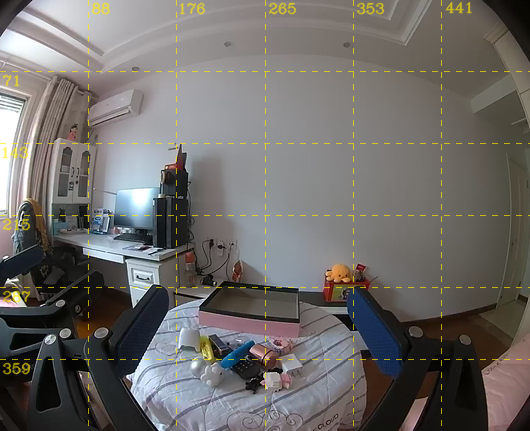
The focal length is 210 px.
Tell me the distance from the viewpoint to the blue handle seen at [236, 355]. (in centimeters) 37 cm.
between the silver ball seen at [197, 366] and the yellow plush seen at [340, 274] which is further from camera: The yellow plush.
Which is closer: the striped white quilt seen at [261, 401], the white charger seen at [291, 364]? The striped white quilt.
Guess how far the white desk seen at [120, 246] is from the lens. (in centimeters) 133 cm.
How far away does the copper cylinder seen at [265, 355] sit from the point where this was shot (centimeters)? 37 cm.
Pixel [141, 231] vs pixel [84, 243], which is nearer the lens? Pixel [84, 243].
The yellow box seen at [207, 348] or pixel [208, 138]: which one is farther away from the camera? Pixel [208, 138].
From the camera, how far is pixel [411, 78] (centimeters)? 152 cm.
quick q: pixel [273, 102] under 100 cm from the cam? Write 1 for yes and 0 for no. 0
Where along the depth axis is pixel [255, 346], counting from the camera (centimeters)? 40 cm.
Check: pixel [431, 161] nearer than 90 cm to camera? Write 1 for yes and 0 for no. 0
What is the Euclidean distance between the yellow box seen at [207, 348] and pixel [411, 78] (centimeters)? 270 cm.
